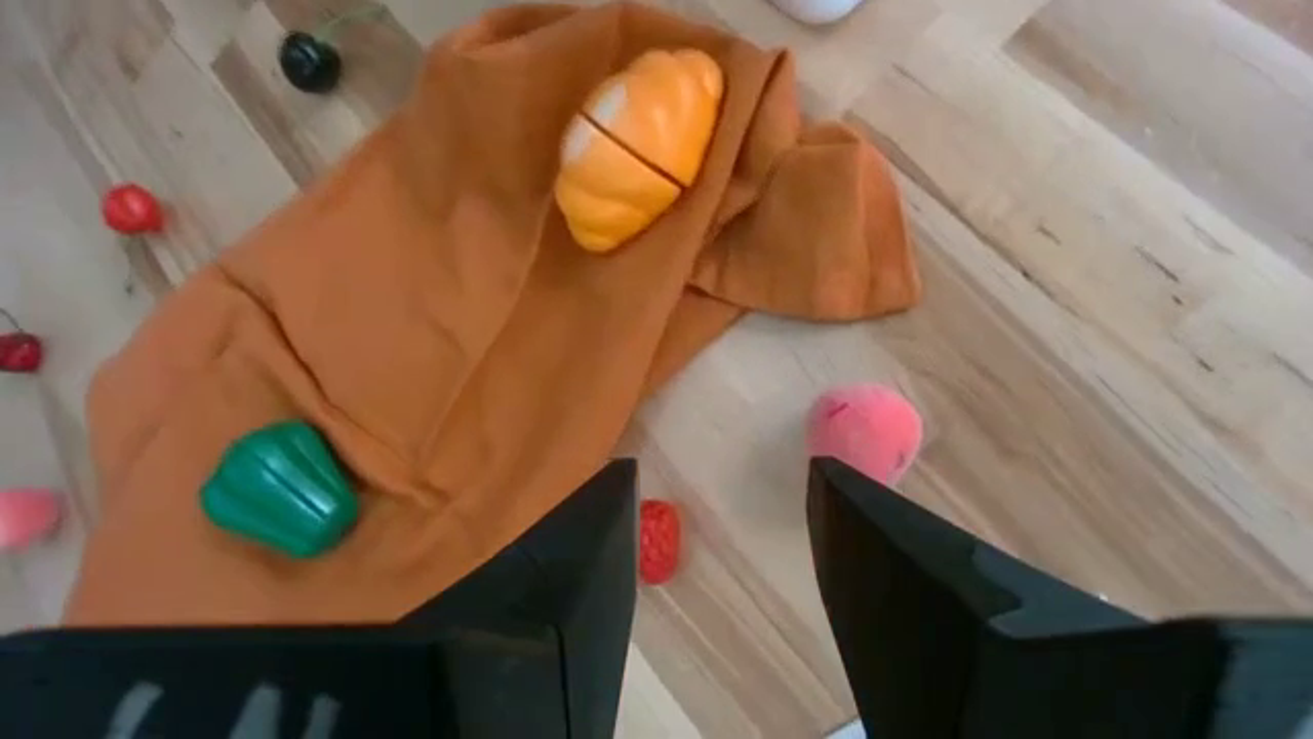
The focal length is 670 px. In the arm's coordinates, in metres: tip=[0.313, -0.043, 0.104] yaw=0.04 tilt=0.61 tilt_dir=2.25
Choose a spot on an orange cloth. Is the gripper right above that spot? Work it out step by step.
Orange cloth: at (407, 319)
Spot straight below the gripper: (839, 467)
Offset right in the picture ~ -0.166 m
Offset up in the picture ~ 0.057 m
Picture right, in the arm's axes = (cos(yaw), sin(yaw)) = (cos(0.04), sin(0.04)) = (0.999, 0.040)
Picture up, in the arm's axes = (-sin(yaw), cos(yaw)) = (-0.040, 0.999)
Move = offset right * picture right + offset up * picture up = -0.166 * (0.999, 0.040) + 0.057 * (-0.040, 0.999) = (-0.168, 0.050) m
Goal = tip + move = (0.313, -0.043) + (-0.168, 0.050) = (0.145, 0.007) m
Distance to move = sqrt((-0.168)**2 + 0.050**2) = 0.175 m
Lined up (within 0.02 m)? 0.175 >= 0.02, so no
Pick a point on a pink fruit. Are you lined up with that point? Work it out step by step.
Pink fruit: at (29, 503)
Spot straight below the gripper: (839, 467)
Offset right in the picture ~ -0.394 m
Offset up in the picture ~ -0.024 m
Picture right, in the arm's axes = (cos(yaw), sin(yaw)) = (cos(0.04), sin(0.04)) = (0.999, 0.040)
Picture up, in the arm's axes = (-sin(yaw), cos(yaw)) = (-0.040, 0.999)
Move = offset right * picture right + offset up * picture up = -0.394 * (0.999, 0.040) + (-0.024) * (-0.040, 0.999) = (-0.393, -0.040) m
Goal = tip + move = (0.313, -0.043) + (-0.393, -0.040) = (-0.080, -0.083) m
Distance to move = sqrt((-0.393)**2 + (-0.040)**2) = 0.395 m
Lined up (within 0.02 m)? 0.395 >= 0.02, so no
